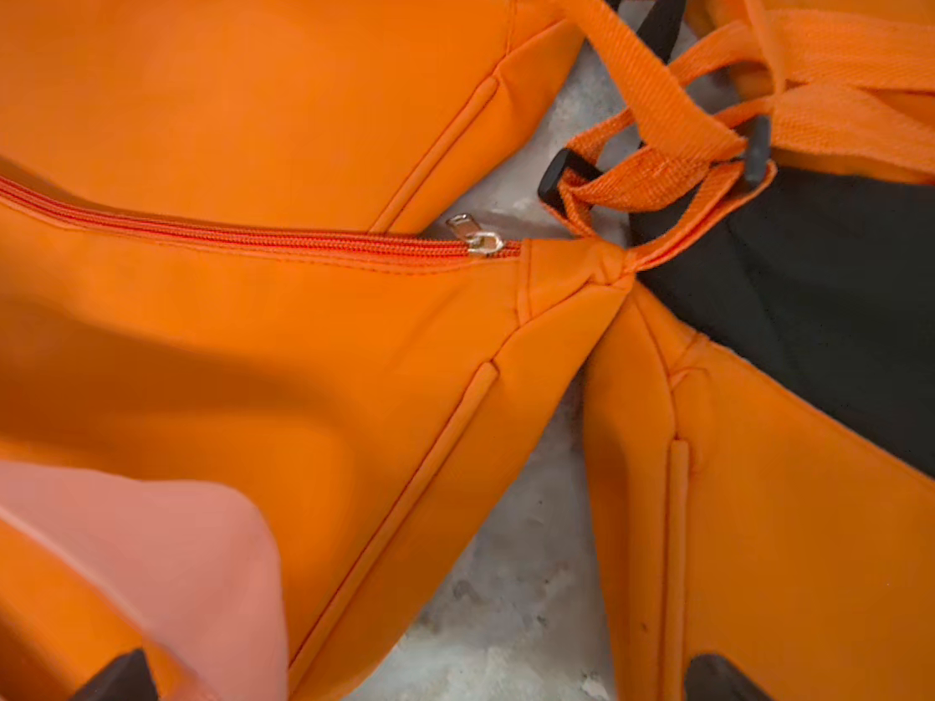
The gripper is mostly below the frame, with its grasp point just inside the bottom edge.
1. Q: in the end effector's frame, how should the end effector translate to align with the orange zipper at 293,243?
left 4.6 centimeters / up 3.9 centimeters
